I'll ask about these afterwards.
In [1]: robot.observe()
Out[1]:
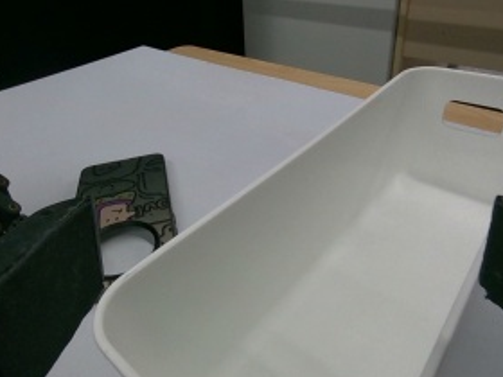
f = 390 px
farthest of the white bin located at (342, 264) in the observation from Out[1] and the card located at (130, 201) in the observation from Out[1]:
card
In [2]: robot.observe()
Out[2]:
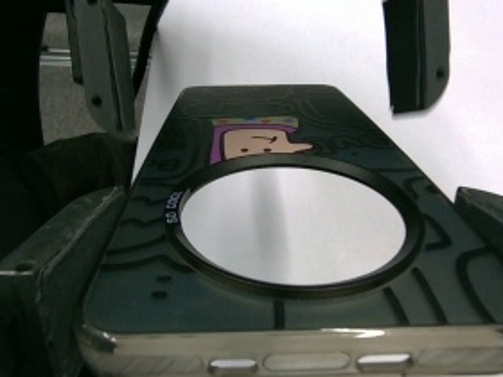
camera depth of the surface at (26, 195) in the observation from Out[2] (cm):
28.8
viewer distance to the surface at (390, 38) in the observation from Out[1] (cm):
142.9
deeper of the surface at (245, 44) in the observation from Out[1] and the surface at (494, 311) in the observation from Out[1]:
surface at (245, 44) in the observation from Out[1]
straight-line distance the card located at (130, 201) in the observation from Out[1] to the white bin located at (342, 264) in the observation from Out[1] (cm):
17.3
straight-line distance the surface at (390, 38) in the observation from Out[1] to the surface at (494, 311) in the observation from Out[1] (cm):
141.3
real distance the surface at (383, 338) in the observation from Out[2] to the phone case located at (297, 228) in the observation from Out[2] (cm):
17.4
